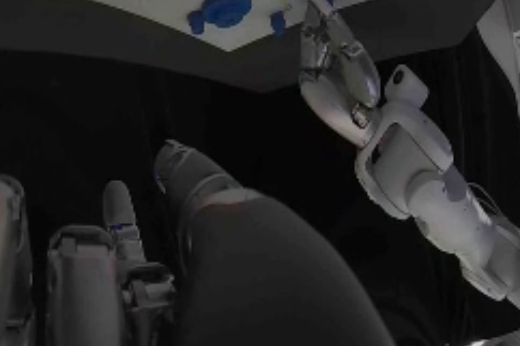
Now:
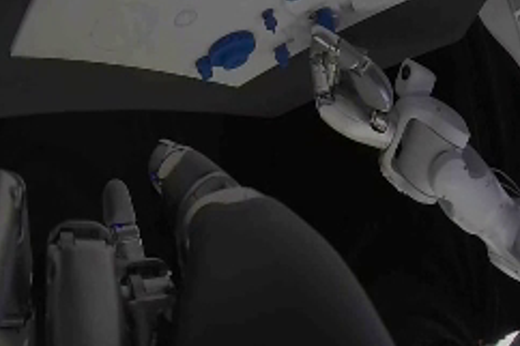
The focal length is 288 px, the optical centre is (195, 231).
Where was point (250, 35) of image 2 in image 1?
out of view
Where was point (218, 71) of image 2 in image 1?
[209, 29]
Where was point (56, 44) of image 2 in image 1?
out of view
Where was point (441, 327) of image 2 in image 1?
[410, 326]
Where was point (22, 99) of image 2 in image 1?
[1, 30]
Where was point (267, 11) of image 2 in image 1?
out of view
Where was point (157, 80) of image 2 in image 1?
[145, 29]
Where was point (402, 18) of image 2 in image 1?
[403, 9]
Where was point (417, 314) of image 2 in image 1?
[388, 310]
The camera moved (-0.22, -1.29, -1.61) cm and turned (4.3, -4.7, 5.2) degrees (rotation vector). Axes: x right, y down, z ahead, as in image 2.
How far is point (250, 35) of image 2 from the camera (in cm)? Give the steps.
In image 1: out of view, so can't triangulate
Estimated depth ≈ 31.4 cm
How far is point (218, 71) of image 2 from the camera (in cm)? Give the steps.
In image 1: (209, 29)
Lens distortion: too large to triangulate
Estimated depth ≈ 40.6 cm
